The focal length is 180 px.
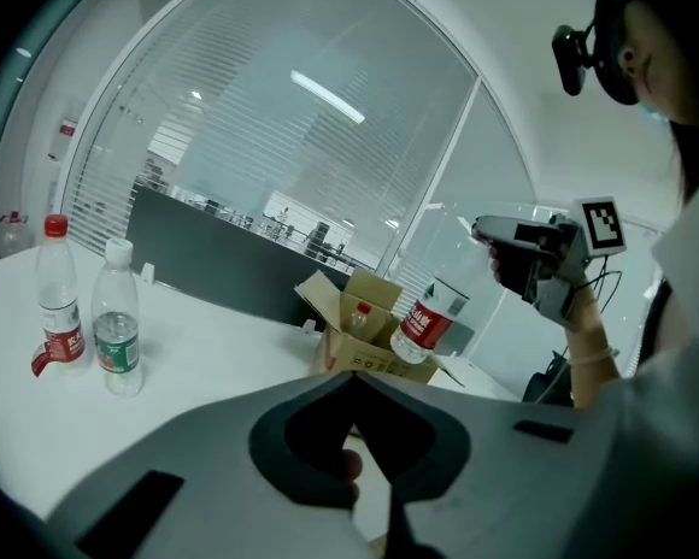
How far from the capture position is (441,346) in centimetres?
106.6

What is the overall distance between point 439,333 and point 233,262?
1.743 feet

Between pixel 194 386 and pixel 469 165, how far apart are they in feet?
4.208

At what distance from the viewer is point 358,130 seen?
1.737ft

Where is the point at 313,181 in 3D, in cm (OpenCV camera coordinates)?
(-11.7, -32.3, 54.9)

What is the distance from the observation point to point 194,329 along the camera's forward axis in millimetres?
352

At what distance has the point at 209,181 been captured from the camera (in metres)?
0.427

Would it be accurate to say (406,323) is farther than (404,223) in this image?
No

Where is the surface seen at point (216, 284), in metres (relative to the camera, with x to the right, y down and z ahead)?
(-0.394, 0.016, 0.469)

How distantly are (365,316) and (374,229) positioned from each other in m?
0.381

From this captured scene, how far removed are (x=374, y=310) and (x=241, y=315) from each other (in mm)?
422

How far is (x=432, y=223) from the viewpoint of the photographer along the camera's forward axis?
2.459ft

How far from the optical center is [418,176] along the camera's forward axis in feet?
2.202

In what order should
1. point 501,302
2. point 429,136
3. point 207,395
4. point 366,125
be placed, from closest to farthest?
point 207,395 → point 366,125 → point 429,136 → point 501,302

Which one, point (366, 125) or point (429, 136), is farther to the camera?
point (429, 136)

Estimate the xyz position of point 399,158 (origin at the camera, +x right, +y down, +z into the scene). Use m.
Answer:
(0.193, -0.471, 0.615)

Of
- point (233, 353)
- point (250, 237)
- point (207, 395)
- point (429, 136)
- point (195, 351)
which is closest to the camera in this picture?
point (207, 395)

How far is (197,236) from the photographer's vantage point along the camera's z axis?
406 mm

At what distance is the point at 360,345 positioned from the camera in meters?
0.266

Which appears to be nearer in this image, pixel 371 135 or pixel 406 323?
pixel 406 323

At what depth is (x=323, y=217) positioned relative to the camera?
1.967 ft

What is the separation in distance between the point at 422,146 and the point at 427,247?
17.42 inches

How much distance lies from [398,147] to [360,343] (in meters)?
0.713
